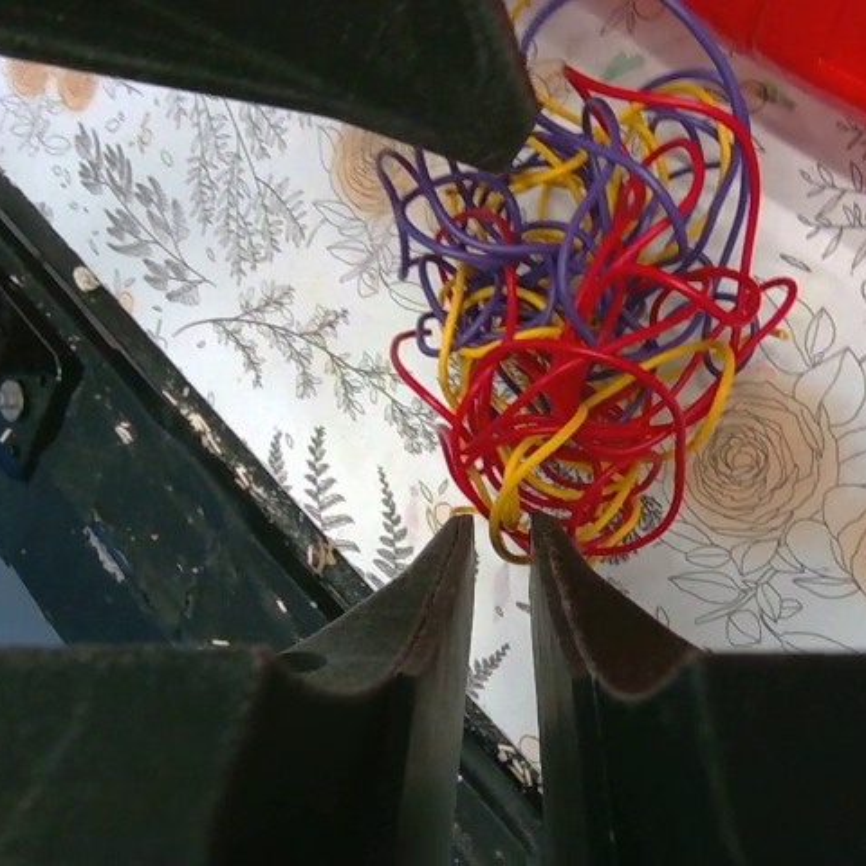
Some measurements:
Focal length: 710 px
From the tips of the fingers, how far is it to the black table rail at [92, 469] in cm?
approx. 24 cm
